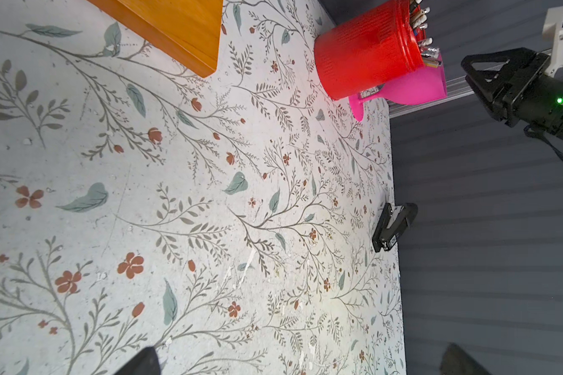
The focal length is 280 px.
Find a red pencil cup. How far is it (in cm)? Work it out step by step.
Pixel: (367, 51)
Opposite edges: (317, 70), (412, 30)
Size in pixels = sqrt((412 - 317)^2 + (70 - 30)^2) = 103 px
Actual size: about 14.7 cm
Distance = focal length * actual size / size in pixels = 280 * 14.7 / 103 = 40.0 cm
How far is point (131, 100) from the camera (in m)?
0.211
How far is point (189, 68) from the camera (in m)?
0.252
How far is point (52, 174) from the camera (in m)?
0.167
